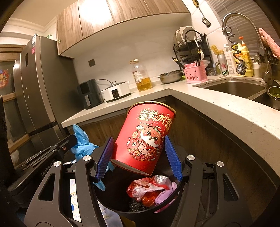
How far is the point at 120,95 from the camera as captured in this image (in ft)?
3.145

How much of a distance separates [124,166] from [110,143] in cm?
3.0

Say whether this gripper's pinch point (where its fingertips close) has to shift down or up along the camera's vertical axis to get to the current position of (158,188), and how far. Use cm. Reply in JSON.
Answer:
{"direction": "down", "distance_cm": 20.5}

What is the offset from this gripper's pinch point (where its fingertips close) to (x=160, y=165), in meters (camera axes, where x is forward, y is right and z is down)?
(0.192, 0.074, 0.148)

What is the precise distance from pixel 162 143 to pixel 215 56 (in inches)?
40.29

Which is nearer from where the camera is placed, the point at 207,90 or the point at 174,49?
the point at 207,90

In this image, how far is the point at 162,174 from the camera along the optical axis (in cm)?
33.3

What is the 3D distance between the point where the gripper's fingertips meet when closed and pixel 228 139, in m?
0.247

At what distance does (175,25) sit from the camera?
97.6cm

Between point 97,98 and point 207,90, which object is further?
point 97,98

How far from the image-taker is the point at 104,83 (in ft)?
4.019

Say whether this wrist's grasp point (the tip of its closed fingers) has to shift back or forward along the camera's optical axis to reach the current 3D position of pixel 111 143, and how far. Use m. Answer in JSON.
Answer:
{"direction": "back", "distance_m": 0.023}

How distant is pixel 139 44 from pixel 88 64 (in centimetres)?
68.2

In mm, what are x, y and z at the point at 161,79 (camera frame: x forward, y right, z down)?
(1049, 237, -323)

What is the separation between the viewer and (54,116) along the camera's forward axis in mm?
729

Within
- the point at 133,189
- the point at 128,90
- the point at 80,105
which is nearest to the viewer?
the point at 133,189

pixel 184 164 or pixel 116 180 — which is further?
pixel 116 180

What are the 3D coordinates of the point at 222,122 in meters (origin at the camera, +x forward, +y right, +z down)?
(0.189, 0.191, 0.026)

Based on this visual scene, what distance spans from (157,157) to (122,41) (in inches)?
53.29

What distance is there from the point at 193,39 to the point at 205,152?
0.972 m

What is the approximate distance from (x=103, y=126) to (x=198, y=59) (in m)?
0.819

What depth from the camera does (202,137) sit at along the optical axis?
1.245 ft

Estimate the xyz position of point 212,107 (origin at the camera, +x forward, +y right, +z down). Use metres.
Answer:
(0.220, 0.185, -0.008)

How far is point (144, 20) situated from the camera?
30.74 inches

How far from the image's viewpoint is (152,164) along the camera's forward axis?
4.04 inches

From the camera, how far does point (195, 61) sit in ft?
2.599

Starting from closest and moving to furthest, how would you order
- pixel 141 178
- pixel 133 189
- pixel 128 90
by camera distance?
1. pixel 133 189
2. pixel 141 178
3. pixel 128 90
